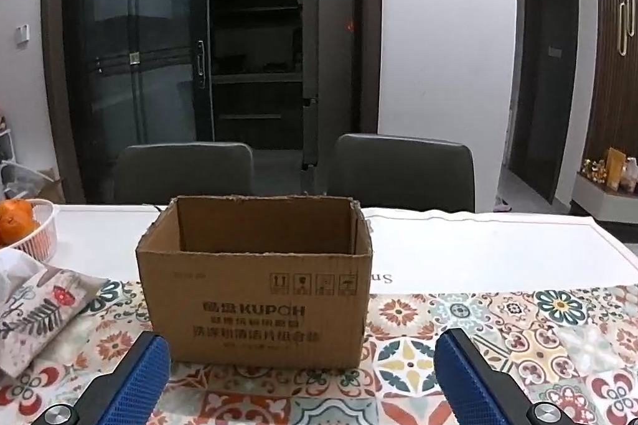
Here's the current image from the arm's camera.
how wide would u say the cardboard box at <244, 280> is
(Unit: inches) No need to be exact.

9in

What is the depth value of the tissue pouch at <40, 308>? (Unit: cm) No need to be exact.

41cm

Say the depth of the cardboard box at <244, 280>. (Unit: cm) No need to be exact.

35cm

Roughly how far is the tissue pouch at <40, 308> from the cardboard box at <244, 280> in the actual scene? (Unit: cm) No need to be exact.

30cm

